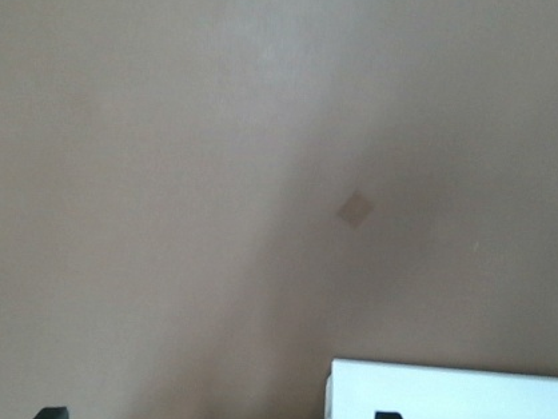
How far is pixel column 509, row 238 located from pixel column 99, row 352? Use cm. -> 42.0
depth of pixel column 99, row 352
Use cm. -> 52.9
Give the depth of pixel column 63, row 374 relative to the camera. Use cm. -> 53.8
